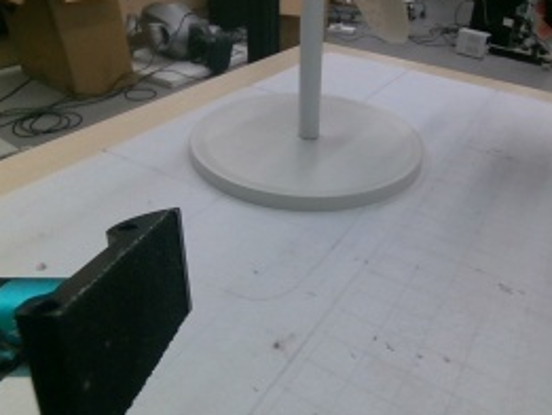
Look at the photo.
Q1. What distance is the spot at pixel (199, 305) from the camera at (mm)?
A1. Close to 269 mm.

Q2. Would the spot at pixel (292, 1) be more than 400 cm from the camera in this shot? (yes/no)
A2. No.

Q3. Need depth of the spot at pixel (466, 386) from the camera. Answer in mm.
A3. It's about 218 mm away.

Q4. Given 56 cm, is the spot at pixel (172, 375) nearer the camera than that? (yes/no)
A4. Yes.

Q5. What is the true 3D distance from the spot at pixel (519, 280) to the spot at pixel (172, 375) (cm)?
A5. Somewhere around 21.5 cm.

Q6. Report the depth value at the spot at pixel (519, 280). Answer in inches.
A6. I'd estimate 11.0 in.

